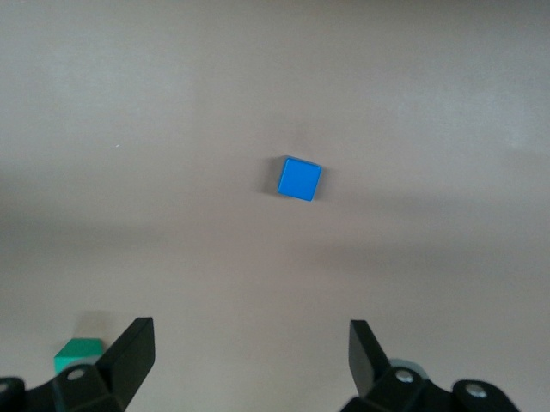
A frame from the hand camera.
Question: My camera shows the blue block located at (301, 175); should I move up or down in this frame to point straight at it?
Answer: up

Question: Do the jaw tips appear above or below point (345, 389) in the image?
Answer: above

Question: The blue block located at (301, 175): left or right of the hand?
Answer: right

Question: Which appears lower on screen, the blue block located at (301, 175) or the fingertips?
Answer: the fingertips

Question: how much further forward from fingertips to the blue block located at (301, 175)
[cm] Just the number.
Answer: 29.7

